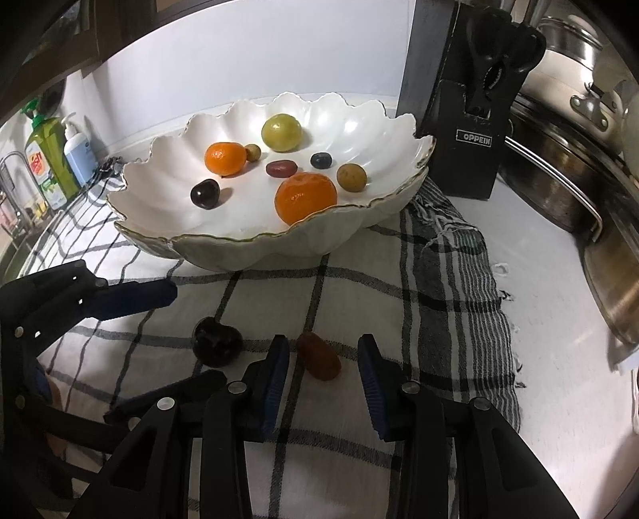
Figure out whether the point at [277, 143] or the point at [296, 343] is nearer the camera. Answer: The point at [296, 343]
Estimate the real-world distance between the point at [296, 343] and the point at [320, 374]. A rough figure will do. Answer: 2 cm
Depth of the point at [210, 298] from the viewer? A rough figure will do. Answer: 16 cm
Order the point at [322, 171] and the point at [335, 469] by distance to the camera: which is closest? Answer: The point at [335, 469]
